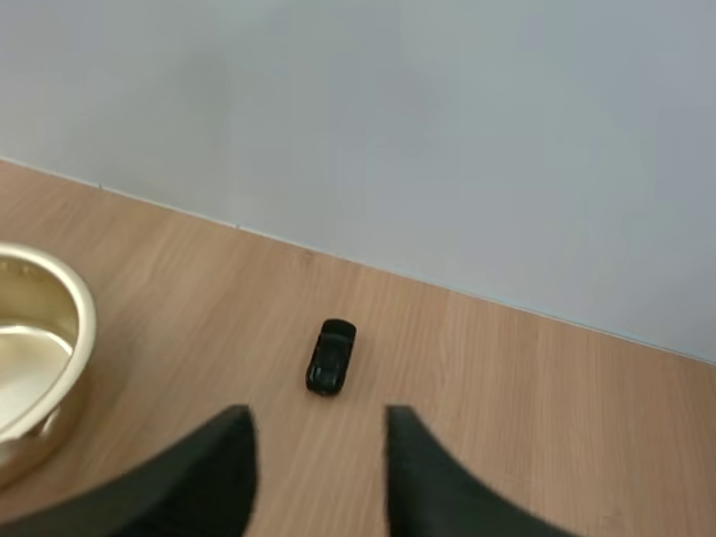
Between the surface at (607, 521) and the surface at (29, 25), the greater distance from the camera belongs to the surface at (29, 25).
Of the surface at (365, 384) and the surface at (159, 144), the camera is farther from the surface at (159, 144).
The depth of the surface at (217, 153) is four hundred thirty-two millimetres.
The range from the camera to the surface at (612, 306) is four hundred twenty-six millimetres.
